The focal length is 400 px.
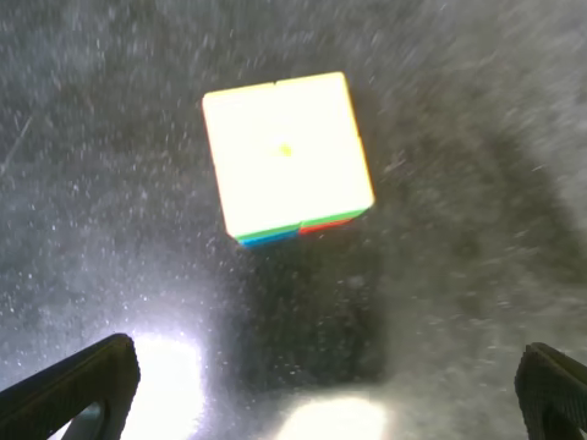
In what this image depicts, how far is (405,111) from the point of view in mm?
195

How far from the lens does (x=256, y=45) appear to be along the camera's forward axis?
0.654ft

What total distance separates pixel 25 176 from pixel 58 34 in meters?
0.07

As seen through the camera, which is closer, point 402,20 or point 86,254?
point 86,254

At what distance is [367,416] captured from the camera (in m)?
0.17

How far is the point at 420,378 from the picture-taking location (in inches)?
6.88

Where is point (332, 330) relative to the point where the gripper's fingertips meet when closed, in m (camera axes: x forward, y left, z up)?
(0.079, -0.008, -0.018)

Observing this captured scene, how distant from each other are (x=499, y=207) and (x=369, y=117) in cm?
7.7

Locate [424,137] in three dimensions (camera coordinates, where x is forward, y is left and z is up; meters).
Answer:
(0.193, -0.065, 0.041)

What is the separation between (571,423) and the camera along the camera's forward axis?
7.2 cm

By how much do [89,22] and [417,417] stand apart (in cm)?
23.9

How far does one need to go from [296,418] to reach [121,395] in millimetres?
100

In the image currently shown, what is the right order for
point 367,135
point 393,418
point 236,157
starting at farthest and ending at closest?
point 367,135
point 393,418
point 236,157

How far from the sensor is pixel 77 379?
0.08 meters

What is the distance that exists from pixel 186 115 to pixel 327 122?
0.08 meters

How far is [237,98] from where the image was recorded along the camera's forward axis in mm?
142

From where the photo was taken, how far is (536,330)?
0.586 ft

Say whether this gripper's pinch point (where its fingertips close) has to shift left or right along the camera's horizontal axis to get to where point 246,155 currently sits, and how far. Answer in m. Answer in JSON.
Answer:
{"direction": "left", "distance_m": 0.025}

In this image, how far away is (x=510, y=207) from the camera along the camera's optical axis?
18.8 cm

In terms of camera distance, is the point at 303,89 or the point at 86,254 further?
the point at 86,254

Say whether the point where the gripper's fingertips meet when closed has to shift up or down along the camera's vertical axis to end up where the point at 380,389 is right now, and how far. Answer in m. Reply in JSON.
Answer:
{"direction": "down", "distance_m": 0.044}

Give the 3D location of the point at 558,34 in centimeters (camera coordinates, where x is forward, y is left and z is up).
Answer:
(20.4, -14.3, 10.0)

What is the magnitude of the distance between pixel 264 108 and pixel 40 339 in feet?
0.44

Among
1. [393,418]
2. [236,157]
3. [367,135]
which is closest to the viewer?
[236,157]

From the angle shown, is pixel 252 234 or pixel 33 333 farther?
pixel 33 333

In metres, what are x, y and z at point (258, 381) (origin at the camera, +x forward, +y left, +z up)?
(0.174, 0.015, -0.070)

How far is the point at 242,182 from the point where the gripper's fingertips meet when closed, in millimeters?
64
